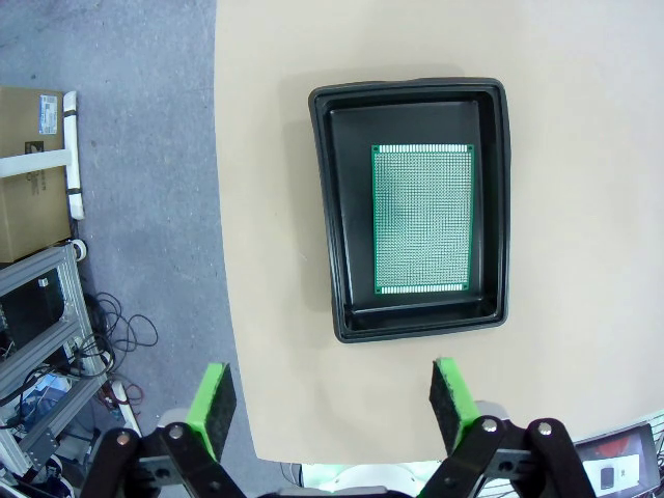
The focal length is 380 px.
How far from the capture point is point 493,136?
0.24 m

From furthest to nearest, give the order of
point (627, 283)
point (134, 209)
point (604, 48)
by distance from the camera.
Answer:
1. point (134, 209)
2. point (627, 283)
3. point (604, 48)

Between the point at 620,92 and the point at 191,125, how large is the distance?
1.15 metres

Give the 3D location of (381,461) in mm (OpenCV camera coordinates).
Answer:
(53, 229, 366)

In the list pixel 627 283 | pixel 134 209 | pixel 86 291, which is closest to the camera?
pixel 627 283

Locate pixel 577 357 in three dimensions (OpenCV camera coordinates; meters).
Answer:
(0.254, 0.108, 0.320)

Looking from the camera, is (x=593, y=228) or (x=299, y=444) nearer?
(x=593, y=228)

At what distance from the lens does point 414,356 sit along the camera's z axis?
323 mm

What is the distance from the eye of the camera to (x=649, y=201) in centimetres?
26.9

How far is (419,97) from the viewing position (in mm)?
244

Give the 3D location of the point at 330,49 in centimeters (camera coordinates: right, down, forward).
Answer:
(-0.2, -15.3, 25.1)

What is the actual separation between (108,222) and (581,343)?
56.20 inches

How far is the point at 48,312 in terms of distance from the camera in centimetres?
106.6

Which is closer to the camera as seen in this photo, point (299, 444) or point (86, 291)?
point (299, 444)

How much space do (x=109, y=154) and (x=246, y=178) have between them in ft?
3.82

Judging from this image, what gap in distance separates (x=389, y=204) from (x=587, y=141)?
0.19 m

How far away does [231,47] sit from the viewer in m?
0.25

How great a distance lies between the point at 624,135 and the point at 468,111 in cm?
16.3

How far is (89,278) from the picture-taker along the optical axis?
4.233 feet

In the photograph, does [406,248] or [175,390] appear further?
[175,390]

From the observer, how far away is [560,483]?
0.210 feet

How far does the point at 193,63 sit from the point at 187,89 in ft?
0.29

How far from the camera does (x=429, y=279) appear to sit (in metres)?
0.30
